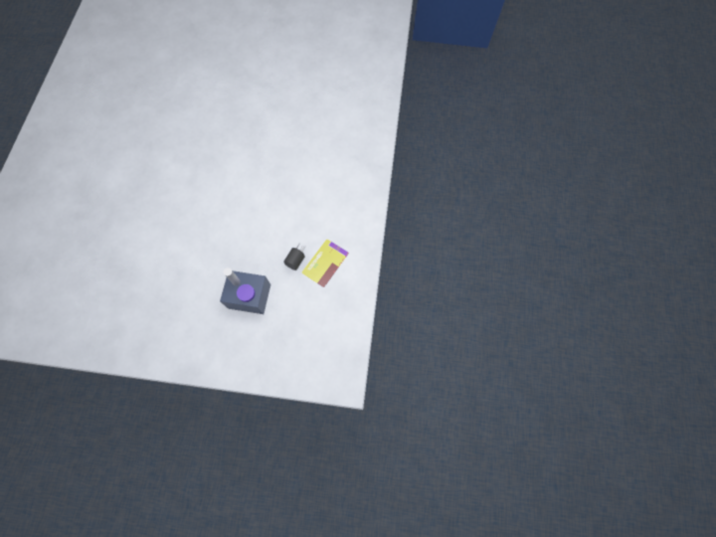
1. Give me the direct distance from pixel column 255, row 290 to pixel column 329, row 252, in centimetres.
Approximately 16.6 cm
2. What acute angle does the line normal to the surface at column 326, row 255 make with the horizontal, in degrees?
Approximately 90 degrees
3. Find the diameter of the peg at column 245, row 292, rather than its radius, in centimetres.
Approximately 2.9 cm
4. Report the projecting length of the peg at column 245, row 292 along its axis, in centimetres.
Approximately 1.1 cm
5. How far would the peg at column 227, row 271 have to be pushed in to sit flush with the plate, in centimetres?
Approximately 5.7 cm
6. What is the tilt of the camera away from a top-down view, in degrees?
Approximately 19 degrees
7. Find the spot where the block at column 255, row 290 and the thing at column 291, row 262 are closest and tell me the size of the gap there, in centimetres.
Approximately 4.5 cm
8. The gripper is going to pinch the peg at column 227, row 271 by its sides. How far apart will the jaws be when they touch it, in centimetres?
Approximately 1.4 cm
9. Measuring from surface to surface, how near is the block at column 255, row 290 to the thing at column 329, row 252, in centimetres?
Approximately 6.1 cm
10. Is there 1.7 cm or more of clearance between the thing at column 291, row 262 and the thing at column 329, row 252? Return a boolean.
False
